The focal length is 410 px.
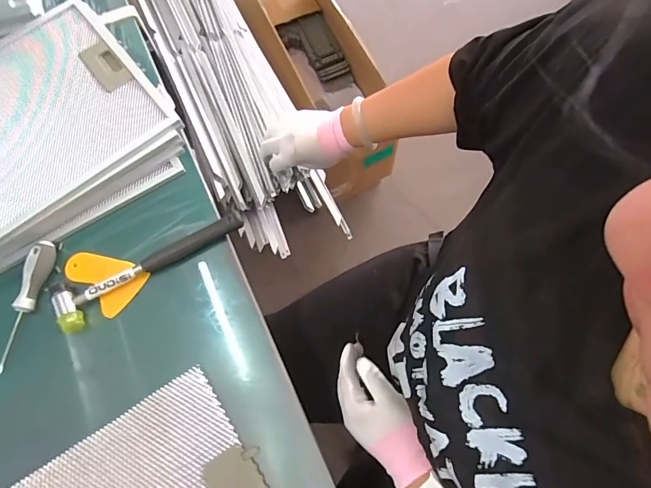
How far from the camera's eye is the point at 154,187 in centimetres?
56.2

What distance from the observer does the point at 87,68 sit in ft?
1.80

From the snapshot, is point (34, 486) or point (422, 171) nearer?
point (34, 486)

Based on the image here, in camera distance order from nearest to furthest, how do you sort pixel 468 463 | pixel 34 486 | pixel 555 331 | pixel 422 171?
pixel 555 331, pixel 468 463, pixel 34 486, pixel 422 171

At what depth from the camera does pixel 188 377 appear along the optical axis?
46.4cm

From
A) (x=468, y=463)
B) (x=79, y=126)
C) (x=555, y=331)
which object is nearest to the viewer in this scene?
(x=555, y=331)

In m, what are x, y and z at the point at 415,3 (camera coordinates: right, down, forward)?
(0.360, -0.962, 1.625)

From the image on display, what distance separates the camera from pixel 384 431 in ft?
1.39

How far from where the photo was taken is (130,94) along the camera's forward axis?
53.4 centimetres

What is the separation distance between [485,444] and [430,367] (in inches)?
2.46

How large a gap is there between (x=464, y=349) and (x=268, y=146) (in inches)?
17.47

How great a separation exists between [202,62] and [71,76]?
0.25 m

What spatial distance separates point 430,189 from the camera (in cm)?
131.7

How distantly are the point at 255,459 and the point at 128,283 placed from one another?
0.843 ft

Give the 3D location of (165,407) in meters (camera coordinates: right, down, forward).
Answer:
(-0.178, 0.182, 0.452)

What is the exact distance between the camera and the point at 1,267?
1.676ft

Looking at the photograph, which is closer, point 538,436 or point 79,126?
point 538,436

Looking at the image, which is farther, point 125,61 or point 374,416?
point 125,61

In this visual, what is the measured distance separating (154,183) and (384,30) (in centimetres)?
144.1

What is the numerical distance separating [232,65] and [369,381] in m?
0.61

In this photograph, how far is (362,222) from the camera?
132.6cm

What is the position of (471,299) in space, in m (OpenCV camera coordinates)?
(0.103, 0.039, 0.285)

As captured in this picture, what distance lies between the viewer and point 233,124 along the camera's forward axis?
0.70m
